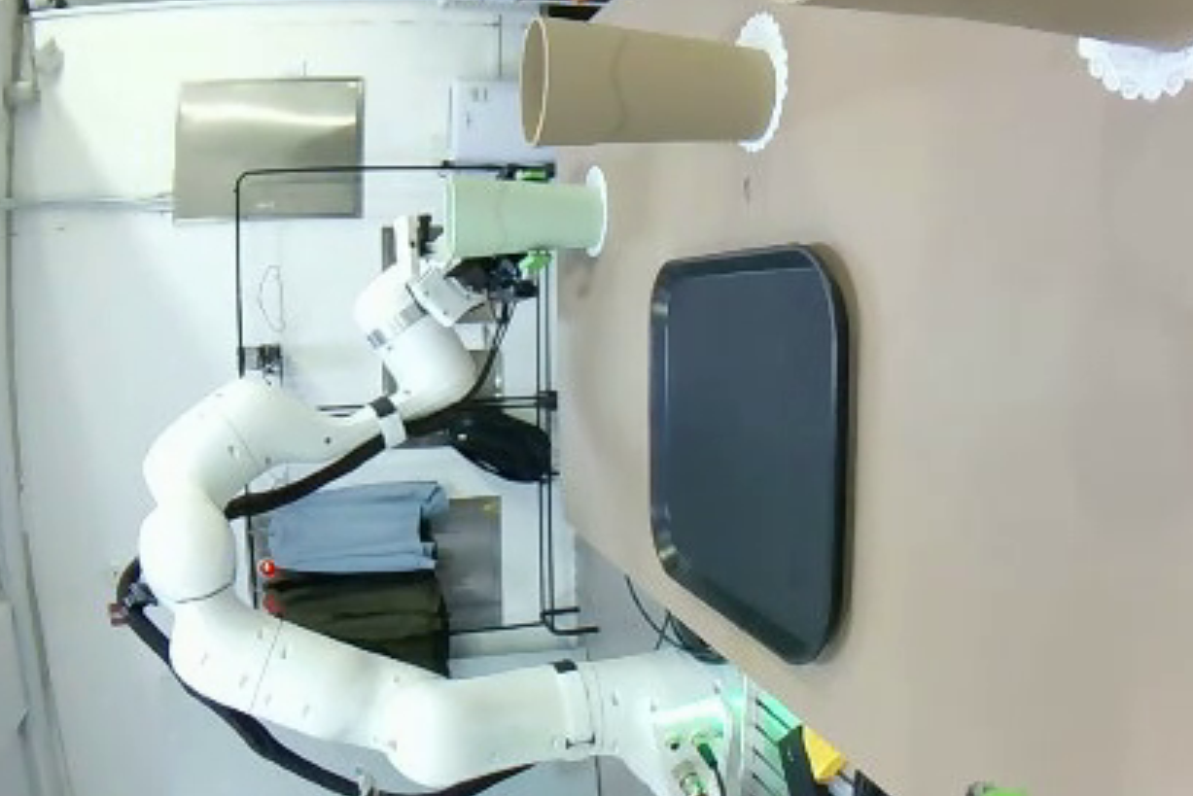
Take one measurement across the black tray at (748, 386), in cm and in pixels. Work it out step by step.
True size ≈ 26.6 cm
Opposite edges: (749, 252), (749, 631)
Apparent size = 631 - 252 = 379 px
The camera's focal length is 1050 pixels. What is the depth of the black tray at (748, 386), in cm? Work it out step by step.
Depth = focal length × true size / apparent size = 1050 × 26.6 / 379 = 73.7 cm
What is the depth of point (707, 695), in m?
1.165
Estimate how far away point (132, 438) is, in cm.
406.4
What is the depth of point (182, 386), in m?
4.091
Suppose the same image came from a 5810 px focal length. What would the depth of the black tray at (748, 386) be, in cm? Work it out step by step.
Depth = focal length × true size / apparent size = 5810 × 26.6 / 379 = 407.8 cm
